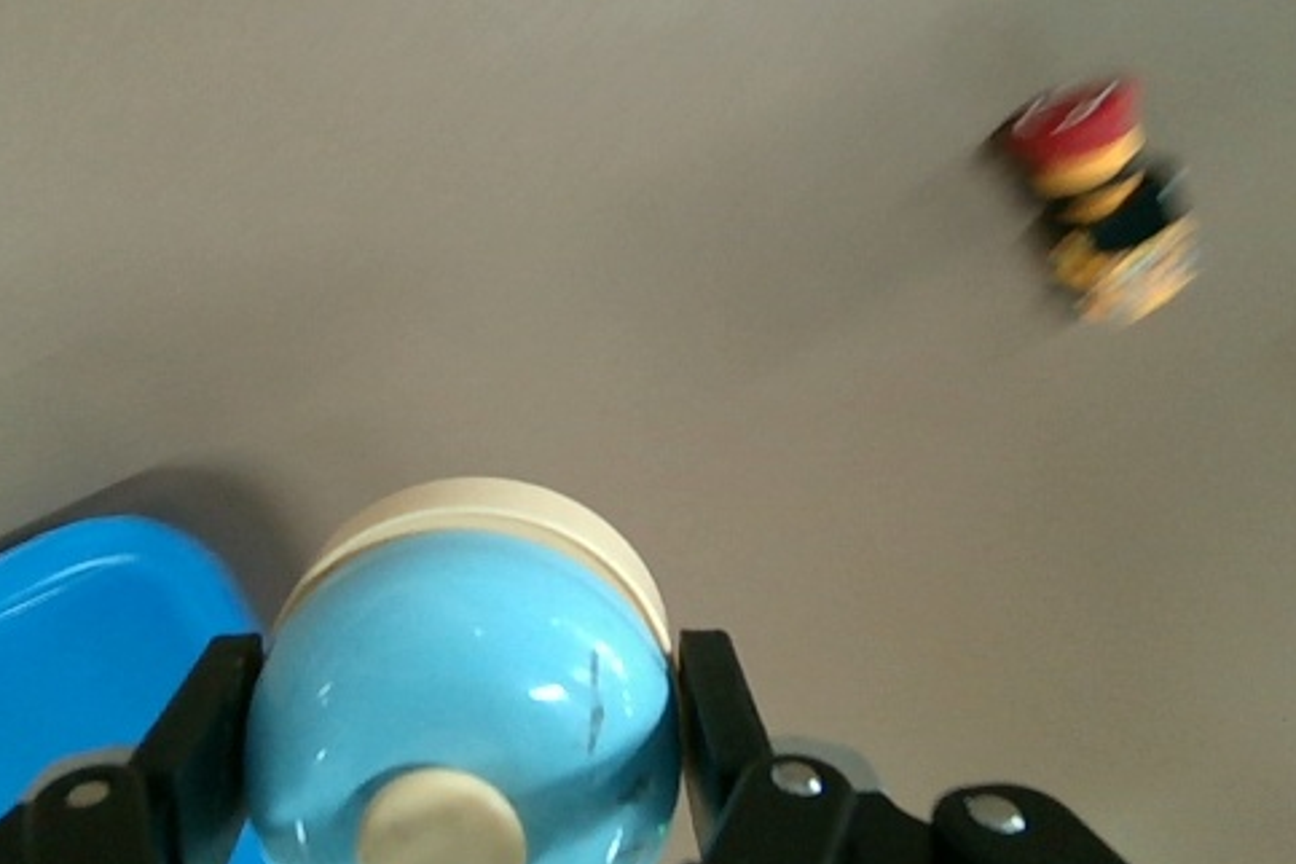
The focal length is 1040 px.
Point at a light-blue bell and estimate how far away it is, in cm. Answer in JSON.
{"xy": [465, 685], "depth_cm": 12.3}
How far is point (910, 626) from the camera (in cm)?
39.0
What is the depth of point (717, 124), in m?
0.345
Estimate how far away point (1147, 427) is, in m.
0.394
